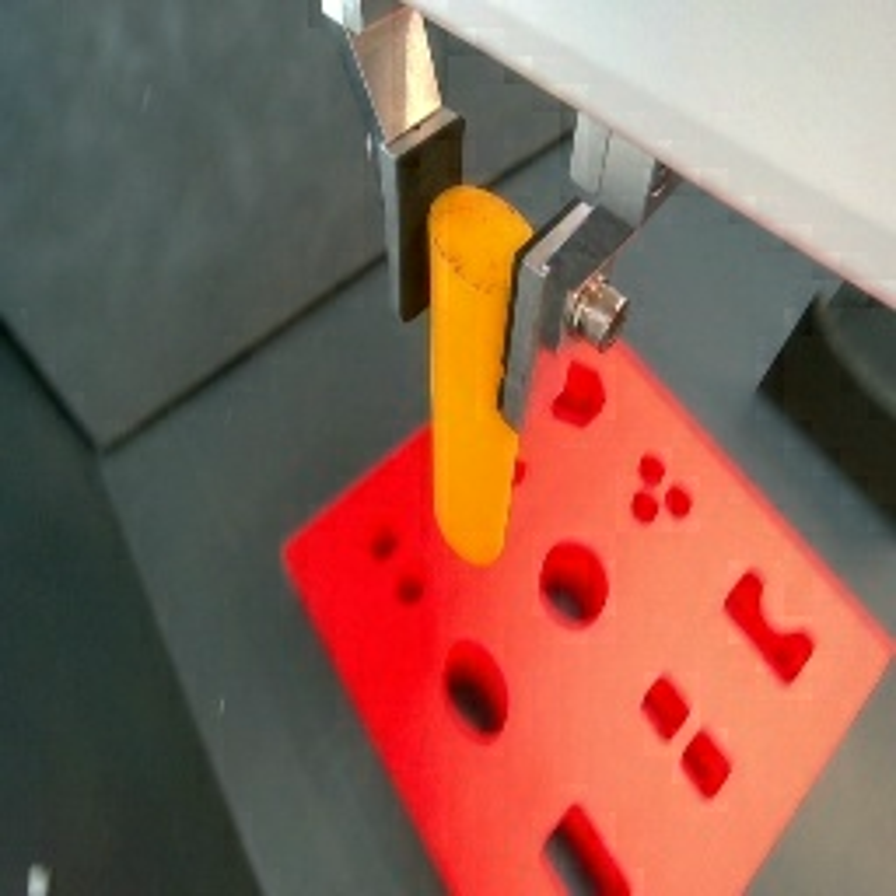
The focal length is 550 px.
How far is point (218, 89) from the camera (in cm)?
37.8
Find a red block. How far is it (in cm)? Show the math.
Location: (656, 673)
Opposite edges: (406, 806), (767, 506)
Apparent span = sqrt((767 - 406)**2 + (806 - 506)**2) = 469 px
True span ~ 23.2 cm
Depth = focal length * true span / apparent span = 550 * 23.2 / 469 = 27.2 cm
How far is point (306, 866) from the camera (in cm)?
28.0
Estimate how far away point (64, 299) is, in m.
0.352
